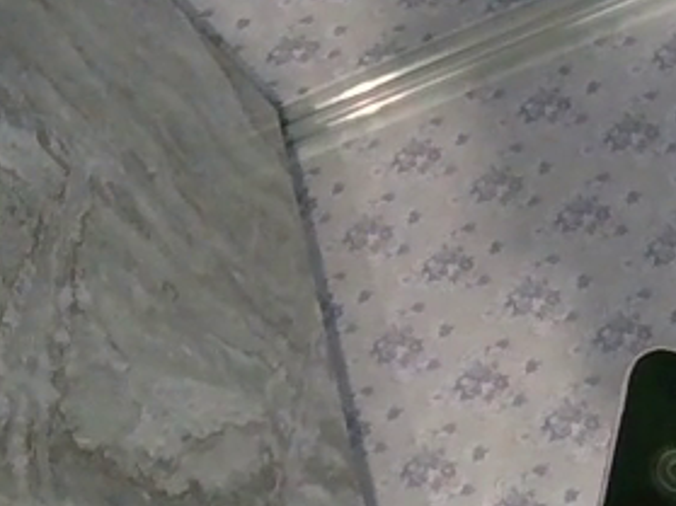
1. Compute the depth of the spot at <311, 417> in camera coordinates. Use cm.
~68.8 centimetres.
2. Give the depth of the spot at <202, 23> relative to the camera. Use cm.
~83.1 centimetres.
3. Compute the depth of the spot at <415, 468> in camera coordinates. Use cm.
~80.7 centimetres.
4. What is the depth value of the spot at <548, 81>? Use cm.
~87.9 centimetres.
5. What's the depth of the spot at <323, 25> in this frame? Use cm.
~86.0 centimetres.
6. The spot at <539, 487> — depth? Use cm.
~75.7 centimetres.
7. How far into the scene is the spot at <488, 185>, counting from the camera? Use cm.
~87.0 centimetres.
